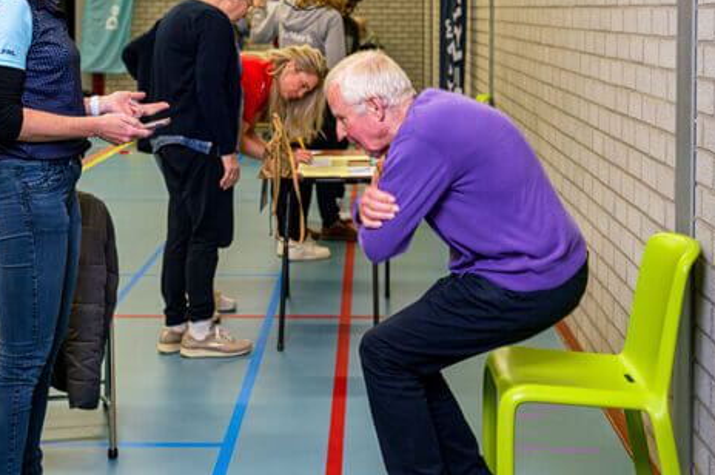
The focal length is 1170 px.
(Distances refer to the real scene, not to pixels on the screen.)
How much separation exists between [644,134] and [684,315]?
2.22 ft

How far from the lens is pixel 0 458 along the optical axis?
2.79 metres

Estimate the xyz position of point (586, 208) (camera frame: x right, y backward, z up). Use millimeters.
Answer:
(899, -4616, 112)

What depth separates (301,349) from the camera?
4.84 m

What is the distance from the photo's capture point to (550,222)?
276 centimetres

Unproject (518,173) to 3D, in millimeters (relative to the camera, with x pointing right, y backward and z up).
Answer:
(372, -2713, 148)

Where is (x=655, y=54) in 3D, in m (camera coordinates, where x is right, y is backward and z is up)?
(0.84, -3.28, 0.51)

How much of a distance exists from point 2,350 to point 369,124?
1.01 m

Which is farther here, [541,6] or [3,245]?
[541,6]

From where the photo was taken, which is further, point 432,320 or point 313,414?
point 313,414

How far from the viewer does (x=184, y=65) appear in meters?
4.33

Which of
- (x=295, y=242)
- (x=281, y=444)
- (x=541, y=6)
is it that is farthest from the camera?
(x=295, y=242)

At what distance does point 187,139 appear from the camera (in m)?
4.37

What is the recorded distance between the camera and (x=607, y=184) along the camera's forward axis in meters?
4.12

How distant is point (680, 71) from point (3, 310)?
1.76 metres

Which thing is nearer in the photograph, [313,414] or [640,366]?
[640,366]

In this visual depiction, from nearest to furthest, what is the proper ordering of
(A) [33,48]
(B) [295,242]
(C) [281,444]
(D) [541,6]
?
(A) [33,48], (C) [281,444], (D) [541,6], (B) [295,242]

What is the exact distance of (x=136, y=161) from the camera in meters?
11.2

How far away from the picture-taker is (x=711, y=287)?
9.34ft

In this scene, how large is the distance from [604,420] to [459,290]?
4.48ft

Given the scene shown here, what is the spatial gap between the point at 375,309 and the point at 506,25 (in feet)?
8.38

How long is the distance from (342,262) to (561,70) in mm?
2010

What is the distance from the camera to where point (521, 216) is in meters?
2.74
